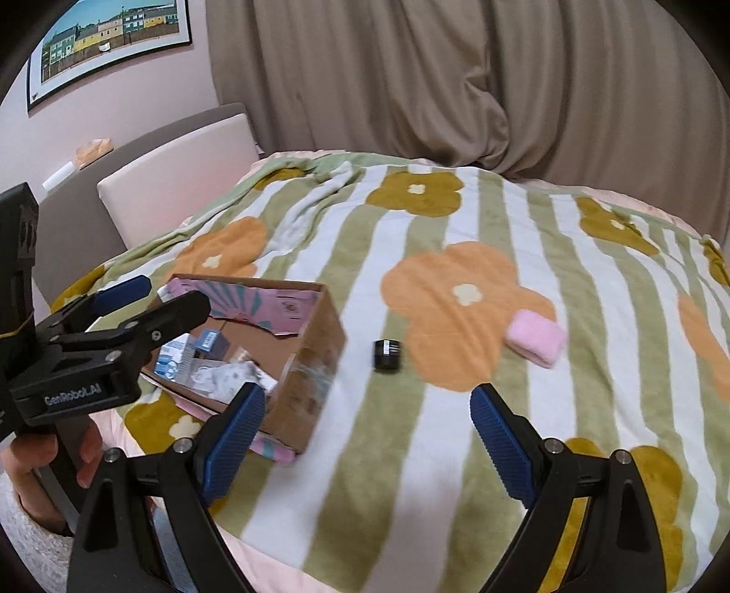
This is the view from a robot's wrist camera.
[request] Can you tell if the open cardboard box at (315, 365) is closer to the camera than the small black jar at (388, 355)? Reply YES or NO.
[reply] YES.
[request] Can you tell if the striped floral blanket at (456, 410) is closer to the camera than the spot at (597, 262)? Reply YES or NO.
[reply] YES.
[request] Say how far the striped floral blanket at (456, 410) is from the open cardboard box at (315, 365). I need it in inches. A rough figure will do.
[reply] 7 in.
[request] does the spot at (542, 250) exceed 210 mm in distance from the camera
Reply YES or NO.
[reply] YES.
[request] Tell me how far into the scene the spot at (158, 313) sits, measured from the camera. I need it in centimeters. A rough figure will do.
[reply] 10 cm.
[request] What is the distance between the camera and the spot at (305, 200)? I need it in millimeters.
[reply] 634 mm.
